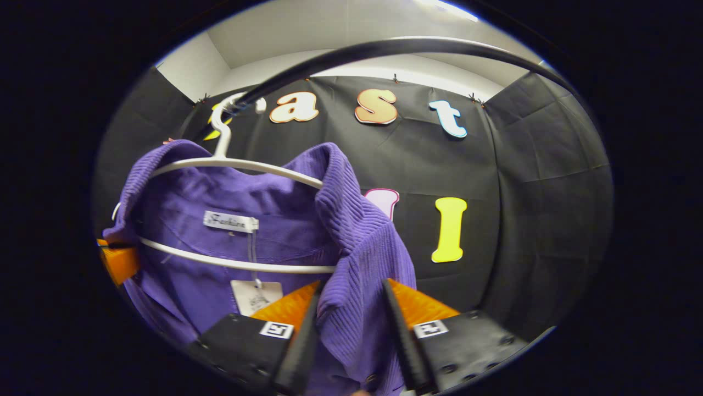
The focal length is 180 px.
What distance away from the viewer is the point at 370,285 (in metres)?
0.125

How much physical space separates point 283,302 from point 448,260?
27.64 inches

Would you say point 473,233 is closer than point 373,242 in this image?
No

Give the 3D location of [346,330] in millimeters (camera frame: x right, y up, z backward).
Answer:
(-4, -99, -90)

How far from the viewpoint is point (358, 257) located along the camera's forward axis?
4.76 inches

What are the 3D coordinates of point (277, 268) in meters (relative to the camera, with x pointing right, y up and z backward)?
(-0.058, -0.058, -0.119)

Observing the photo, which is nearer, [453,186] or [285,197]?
[285,197]

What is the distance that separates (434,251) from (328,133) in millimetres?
680

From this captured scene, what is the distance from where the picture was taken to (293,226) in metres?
0.154

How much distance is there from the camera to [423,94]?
73.5 cm

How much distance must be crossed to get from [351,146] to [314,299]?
0.644 meters

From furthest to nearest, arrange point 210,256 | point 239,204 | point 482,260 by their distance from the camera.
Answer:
1. point 482,260
2. point 239,204
3. point 210,256

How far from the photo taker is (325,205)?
0.362 ft

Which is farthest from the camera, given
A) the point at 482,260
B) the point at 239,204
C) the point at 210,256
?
the point at 482,260

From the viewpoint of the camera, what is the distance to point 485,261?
0.618 m

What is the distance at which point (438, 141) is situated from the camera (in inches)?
27.01

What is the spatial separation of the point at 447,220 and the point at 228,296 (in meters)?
0.721

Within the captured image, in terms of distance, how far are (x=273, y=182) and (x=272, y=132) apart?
2.124ft

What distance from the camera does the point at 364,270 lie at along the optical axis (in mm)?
123

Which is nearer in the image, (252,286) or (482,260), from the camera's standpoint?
(252,286)

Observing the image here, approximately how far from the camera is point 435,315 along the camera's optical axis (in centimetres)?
7.0

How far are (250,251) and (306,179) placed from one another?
0.090m

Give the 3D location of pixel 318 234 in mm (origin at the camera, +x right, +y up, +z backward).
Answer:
(-31, -33, -155)
